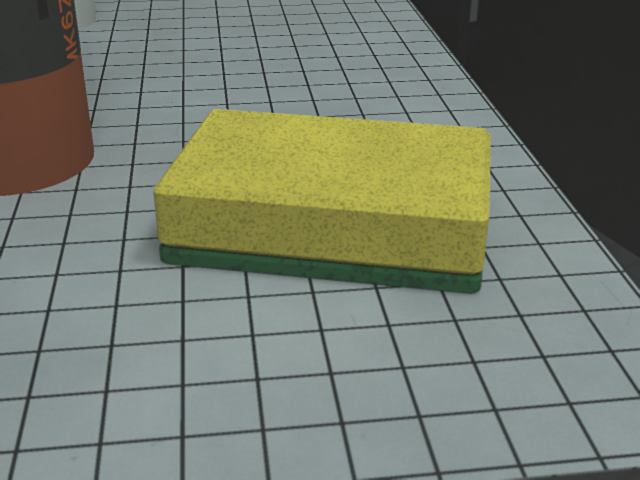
(1) Depth comparison between the spot at (x=317, y=129) and the sponge at pixel (x=329, y=200): which is farther?
Solution: spot at (x=317, y=129)
(2) is the spot at (x=507, y=116) nearer to camera compared to the spot at (x=187, y=243)
Reply YES or NO.
Solution: NO
(3) How much distance separates the camera from the spot at (x=511, y=284) in inches? Round it. Number only.
Solution: 10
(4) ok so the spot at (x=495, y=227) and the spot at (x=85, y=358), which one is further away from the camera in this shot
Solution: spot at (x=495, y=227)
